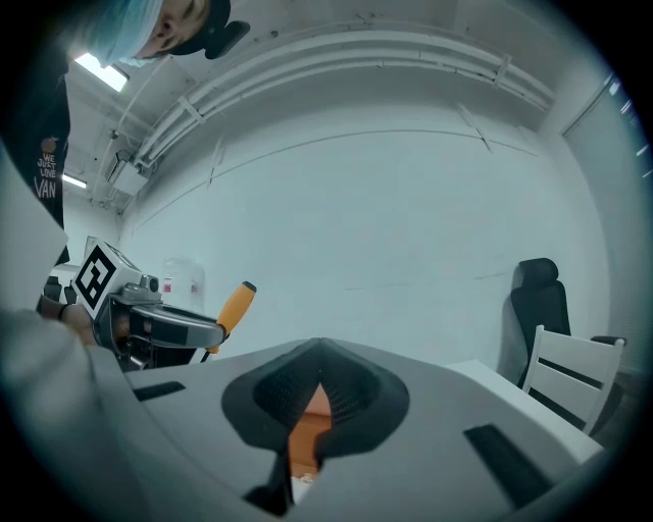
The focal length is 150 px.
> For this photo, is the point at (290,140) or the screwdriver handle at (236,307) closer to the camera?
screwdriver handle at (236,307)
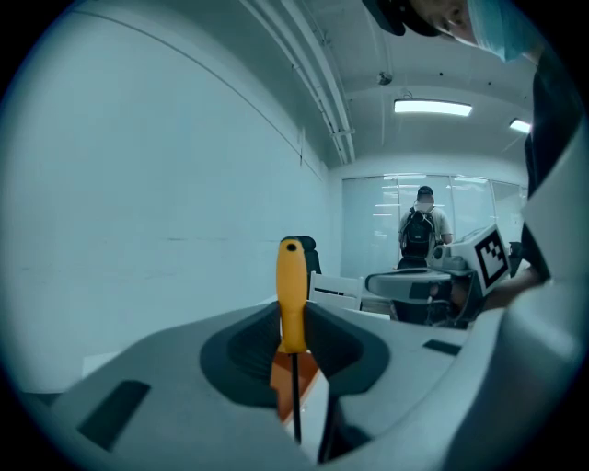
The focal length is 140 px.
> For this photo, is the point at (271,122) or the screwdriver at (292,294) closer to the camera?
screwdriver at (292,294)
